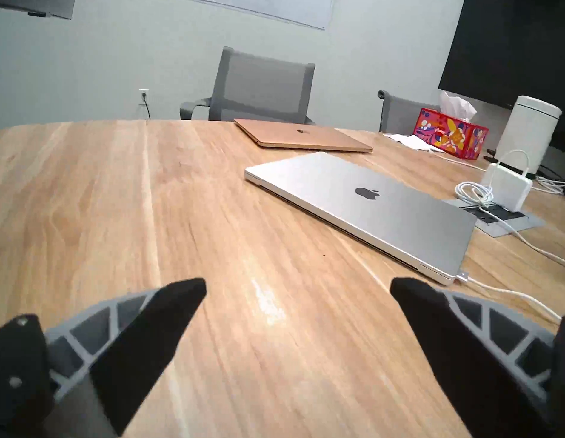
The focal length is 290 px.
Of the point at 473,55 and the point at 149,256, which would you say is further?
the point at 473,55

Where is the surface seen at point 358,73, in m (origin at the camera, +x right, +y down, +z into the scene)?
(0.568, -1.106, 2.077)

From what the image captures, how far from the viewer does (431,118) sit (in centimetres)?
101.0

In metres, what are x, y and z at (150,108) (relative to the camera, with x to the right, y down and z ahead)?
(-0.949, -0.782, 2.003)

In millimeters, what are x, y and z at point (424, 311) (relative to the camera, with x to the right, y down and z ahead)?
(44, 29, 85)

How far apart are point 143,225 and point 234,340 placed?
170 mm

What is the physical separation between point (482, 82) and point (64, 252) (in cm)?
159.7

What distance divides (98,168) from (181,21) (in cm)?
193.4

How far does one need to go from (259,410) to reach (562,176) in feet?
4.66

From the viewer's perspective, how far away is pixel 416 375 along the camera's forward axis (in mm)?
195

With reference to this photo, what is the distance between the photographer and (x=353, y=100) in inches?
84.74

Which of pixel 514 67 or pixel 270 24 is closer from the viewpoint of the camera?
pixel 514 67

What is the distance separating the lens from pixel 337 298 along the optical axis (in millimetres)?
255

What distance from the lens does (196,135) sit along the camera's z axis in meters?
0.60

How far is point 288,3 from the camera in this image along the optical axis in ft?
6.72

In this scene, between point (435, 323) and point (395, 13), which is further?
point (395, 13)

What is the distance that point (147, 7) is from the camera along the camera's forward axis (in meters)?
1.67

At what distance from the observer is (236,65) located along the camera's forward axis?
1333 millimetres

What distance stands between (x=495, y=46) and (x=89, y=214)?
1.60 m

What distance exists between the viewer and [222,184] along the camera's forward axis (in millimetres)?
413

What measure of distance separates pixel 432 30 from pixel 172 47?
5.517 feet

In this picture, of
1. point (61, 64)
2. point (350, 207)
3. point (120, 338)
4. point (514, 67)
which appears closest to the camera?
point (120, 338)

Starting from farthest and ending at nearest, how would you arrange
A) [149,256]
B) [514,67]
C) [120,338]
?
[514,67], [149,256], [120,338]
